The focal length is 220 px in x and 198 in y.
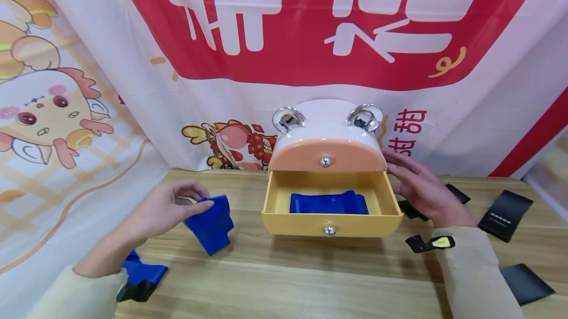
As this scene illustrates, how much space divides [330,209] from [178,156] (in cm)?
49.5

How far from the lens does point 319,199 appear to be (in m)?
0.441

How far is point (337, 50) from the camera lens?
16.39 inches

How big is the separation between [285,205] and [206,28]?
16.06 inches

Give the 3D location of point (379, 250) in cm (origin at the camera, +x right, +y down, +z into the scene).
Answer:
(19.8, 21.0, 44.6)

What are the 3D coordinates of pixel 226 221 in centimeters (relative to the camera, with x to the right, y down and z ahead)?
(-11.4, 13.7, 43.8)

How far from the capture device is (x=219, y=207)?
40.2 centimetres

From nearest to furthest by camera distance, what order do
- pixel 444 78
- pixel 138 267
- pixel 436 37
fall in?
pixel 436 37 → pixel 444 78 → pixel 138 267

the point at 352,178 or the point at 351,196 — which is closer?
the point at 351,196

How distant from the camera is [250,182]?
25.71 inches

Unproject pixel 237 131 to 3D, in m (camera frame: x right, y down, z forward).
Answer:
(-0.125, -0.083, 0.591)

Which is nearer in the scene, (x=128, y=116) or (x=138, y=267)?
(x=138, y=267)

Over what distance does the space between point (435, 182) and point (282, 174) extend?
30.1 cm

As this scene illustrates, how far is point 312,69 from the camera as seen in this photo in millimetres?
448

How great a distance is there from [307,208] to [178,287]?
0.308 metres

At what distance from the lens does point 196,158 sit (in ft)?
2.259

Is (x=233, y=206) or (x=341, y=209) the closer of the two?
(x=341, y=209)

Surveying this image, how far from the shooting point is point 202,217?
0.387 meters

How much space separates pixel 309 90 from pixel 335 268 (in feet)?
1.375

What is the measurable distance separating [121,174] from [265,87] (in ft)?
1.509

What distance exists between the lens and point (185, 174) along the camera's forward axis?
723 mm

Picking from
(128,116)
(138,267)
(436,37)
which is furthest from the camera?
(128,116)

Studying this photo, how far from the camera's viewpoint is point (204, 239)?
1.331 ft
